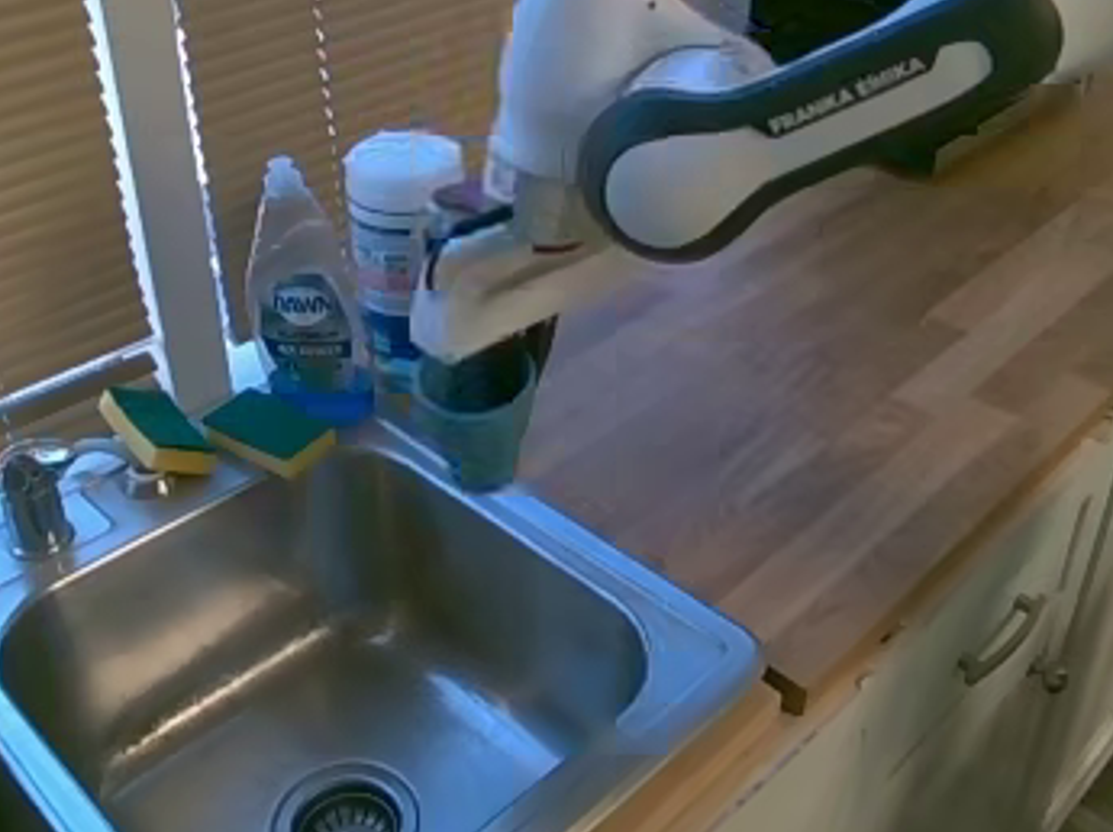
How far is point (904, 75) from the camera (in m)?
0.657
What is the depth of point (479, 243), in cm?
83.5
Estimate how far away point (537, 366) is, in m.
0.952
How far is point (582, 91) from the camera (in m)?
0.788
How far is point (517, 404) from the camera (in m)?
0.959
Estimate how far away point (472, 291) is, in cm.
83.2
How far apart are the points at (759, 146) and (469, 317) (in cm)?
24.2
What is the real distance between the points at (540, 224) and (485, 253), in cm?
4.2
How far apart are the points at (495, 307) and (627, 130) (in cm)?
19.8
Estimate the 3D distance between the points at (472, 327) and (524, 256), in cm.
5.8
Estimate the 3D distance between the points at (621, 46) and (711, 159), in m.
0.122
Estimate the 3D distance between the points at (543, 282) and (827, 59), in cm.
28.5
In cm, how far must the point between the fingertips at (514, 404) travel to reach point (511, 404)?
1.2
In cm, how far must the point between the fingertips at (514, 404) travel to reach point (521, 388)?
2.9
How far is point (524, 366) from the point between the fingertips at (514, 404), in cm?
4.9
